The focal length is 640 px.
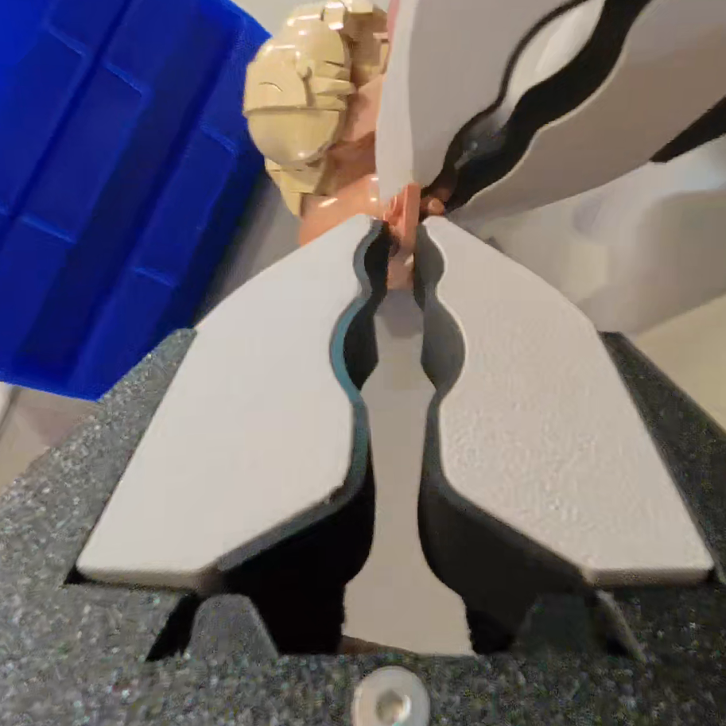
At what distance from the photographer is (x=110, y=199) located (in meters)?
0.293

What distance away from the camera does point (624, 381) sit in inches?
3.35

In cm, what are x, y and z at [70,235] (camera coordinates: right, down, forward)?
(-12.5, -5.7, 27.8)

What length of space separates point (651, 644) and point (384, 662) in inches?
0.96

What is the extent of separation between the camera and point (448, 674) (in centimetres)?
5.6

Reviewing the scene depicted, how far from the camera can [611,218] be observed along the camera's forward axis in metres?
0.187

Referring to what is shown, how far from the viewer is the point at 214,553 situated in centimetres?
6.9

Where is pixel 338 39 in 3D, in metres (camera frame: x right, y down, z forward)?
(-0.008, -0.107, 0.198)

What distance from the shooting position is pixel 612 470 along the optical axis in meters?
0.074

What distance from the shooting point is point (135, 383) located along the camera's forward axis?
8.9 centimetres

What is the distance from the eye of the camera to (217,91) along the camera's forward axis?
30.6cm

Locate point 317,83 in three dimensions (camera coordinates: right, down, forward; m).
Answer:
(-0.014, -0.091, 0.197)

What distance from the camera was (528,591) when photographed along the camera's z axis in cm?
7.0
